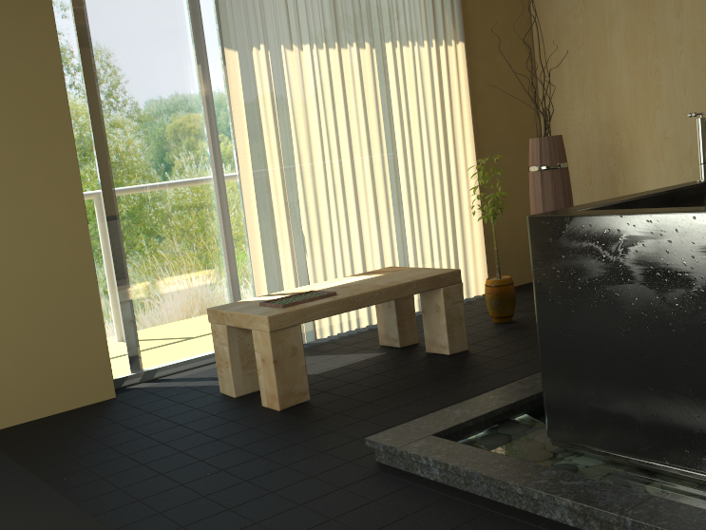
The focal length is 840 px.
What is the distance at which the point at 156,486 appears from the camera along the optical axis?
9.04ft

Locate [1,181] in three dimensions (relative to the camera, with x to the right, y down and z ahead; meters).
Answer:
(-1.55, -0.37, 3.65)

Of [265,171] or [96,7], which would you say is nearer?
[96,7]

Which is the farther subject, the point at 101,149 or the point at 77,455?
the point at 101,149

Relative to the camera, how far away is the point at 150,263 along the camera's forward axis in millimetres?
4278

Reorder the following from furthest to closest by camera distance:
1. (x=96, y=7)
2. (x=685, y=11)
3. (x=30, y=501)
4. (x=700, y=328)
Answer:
1. (x=685, y=11)
2. (x=96, y=7)
3. (x=30, y=501)
4. (x=700, y=328)

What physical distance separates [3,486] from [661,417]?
2193mm

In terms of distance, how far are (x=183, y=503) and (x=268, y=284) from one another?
79.3 inches

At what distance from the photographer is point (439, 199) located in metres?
5.25

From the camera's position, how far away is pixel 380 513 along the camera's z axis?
7.73ft

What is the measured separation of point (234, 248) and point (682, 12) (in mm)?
2906

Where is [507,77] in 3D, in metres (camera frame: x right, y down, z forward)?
(1.02, -1.24, 5.65)

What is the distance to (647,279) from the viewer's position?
2300 millimetres

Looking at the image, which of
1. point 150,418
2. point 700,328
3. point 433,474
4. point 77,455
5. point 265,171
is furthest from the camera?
point 265,171

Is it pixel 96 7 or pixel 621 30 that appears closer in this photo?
pixel 96 7

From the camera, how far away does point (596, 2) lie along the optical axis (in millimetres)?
5368

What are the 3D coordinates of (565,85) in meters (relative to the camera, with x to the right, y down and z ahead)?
(1.40, -1.19, 5.65)

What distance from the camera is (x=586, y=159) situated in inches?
221

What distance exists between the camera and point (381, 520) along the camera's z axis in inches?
91.0

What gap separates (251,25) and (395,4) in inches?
40.5

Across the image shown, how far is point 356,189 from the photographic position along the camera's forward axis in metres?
4.82

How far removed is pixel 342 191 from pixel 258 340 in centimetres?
153

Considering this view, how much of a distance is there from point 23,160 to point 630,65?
11.8 feet
